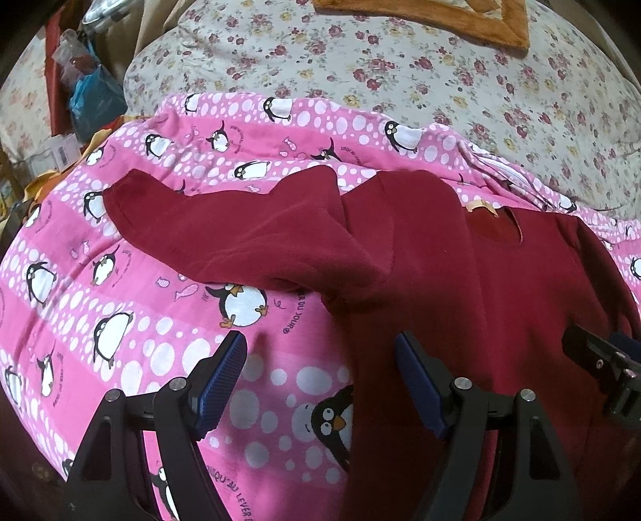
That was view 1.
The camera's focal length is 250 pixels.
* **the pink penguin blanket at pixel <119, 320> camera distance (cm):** 14
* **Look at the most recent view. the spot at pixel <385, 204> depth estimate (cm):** 22
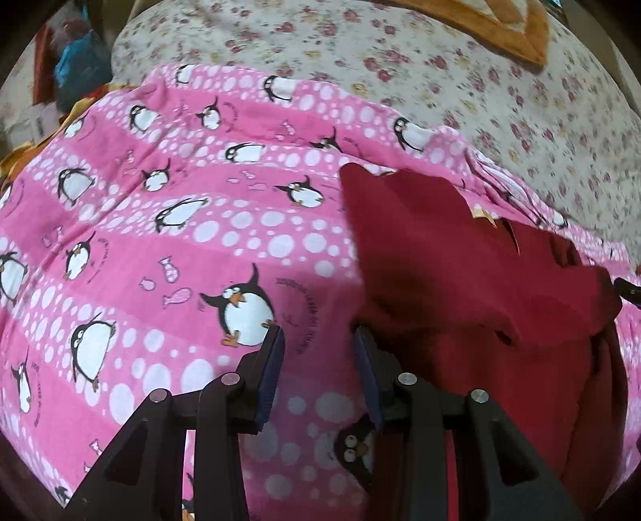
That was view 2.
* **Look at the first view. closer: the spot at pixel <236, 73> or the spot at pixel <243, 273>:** spot at pixel <243, 273>
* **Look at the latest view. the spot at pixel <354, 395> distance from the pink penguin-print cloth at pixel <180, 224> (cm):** 18
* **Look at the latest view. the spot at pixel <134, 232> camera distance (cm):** 18
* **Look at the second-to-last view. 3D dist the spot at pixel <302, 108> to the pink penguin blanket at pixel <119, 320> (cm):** 34
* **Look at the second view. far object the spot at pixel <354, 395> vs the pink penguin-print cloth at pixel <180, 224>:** pink penguin-print cloth at pixel <180, 224>
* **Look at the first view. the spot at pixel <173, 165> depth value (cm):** 31
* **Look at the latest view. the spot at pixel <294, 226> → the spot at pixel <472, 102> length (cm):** 35
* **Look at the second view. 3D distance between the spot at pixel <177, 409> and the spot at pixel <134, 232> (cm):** 19
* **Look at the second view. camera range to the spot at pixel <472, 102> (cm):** 26
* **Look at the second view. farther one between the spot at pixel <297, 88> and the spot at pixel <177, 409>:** spot at pixel <297, 88>
